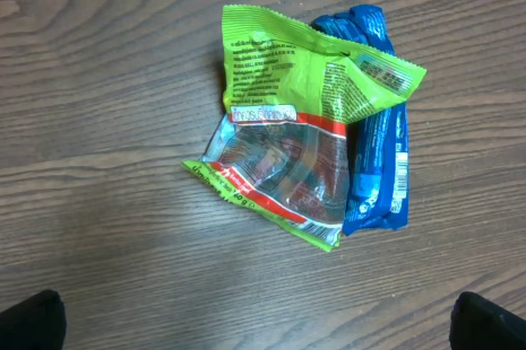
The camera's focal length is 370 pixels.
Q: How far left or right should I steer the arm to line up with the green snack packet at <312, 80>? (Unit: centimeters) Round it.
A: 4 cm right.
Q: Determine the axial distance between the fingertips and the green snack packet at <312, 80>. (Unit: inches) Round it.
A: 7 in.
